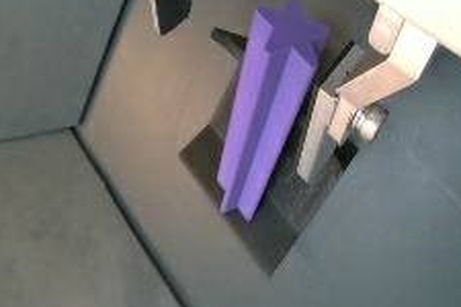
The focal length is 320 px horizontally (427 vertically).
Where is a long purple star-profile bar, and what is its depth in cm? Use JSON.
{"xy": [283, 50], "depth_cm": 16.7}
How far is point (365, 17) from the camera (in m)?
0.25
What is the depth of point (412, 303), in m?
0.25
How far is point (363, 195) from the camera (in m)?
0.27
